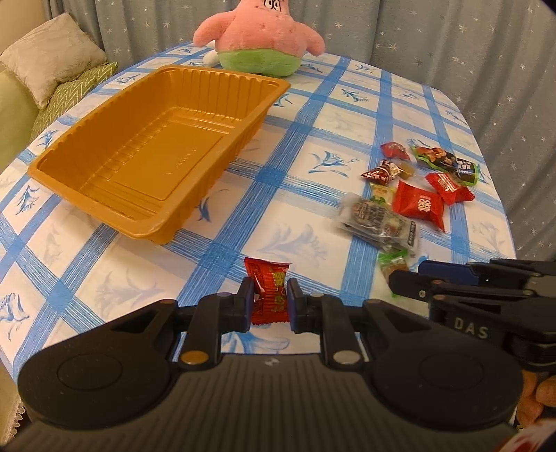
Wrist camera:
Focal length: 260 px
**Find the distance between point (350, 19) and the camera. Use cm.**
49 cm

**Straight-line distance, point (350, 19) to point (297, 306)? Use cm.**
70 cm

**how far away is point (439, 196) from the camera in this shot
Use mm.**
243 mm

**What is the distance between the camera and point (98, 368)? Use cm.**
5 cm

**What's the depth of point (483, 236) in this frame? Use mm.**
240 mm

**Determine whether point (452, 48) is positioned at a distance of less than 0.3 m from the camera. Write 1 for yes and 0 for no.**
0

